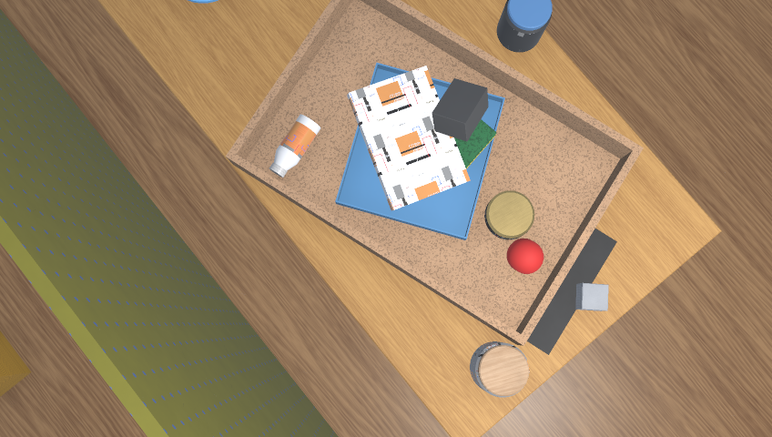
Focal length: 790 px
Camera distance of point 589,61 (m)?
2.29 meters
The bottle near 294,145 is less than 2.3 meters from camera, true? Yes or no?
yes
Could you work out the distance between the can near 509,215 and the jar near 499,369 (m)?
0.27 meters
Work out how far the bottle near 294,145 is from the box near 460,109. Use m.
0.30 meters
Who's farther from the camera here, the jar near 499,369 or point 224,181?
point 224,181
